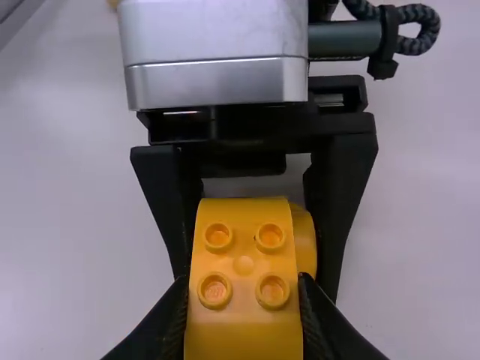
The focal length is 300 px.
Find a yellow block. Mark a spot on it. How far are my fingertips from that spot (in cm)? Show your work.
Where the fingertips would meet: pixel (243, 291), depth ≈ 9.5 cm
Yellow block: pixel (247, 260), depth ≈ 8.8 cm
Forward = object depth - fingertip depth = 8.8 - 9.5 = -0.7 cm
Right of the fingertips ≈ 0.1 cm
Down from the fingertips ≈ -1.2 cm
Distance = √(forward² + right² + down²) = √((-0.7)² + 0.1² + (-1.2)²) = 1.4 cm
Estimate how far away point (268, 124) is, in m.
0.12
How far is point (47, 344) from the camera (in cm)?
14.2
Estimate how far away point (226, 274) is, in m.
0.09
